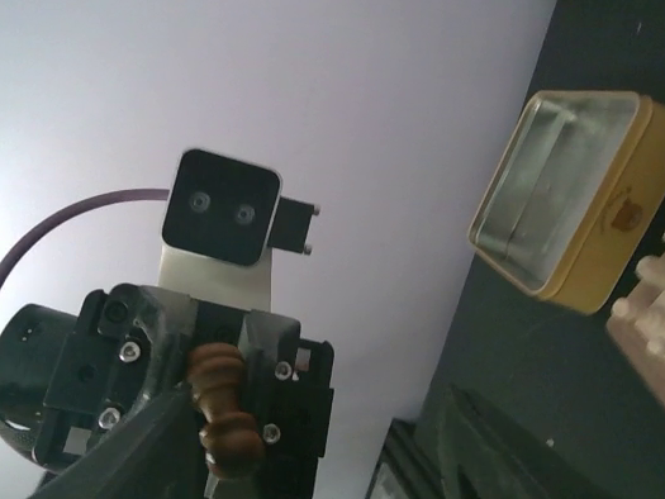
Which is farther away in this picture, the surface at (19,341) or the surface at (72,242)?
surface at (72,242)
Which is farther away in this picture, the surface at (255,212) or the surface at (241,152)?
surface at (241,152)
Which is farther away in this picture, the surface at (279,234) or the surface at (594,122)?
surface at (594,122)
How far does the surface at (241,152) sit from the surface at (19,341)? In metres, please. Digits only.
0.551
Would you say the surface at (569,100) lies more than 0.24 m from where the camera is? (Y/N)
Y
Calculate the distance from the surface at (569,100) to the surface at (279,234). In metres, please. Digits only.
0.433
